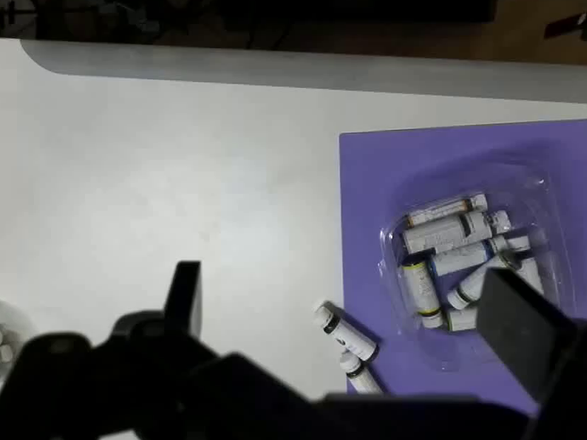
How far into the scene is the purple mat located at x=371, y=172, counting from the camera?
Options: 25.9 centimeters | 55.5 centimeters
55.5 centimeters
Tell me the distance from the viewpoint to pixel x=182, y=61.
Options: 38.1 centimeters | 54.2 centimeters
54.2 centimeters
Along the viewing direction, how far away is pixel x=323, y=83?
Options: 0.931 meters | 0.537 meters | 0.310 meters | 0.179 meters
0.537 meters
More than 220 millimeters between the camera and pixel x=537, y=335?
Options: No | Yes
No
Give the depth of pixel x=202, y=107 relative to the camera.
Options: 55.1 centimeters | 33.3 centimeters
55.1 centimeters
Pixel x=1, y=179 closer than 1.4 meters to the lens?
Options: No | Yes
Yes
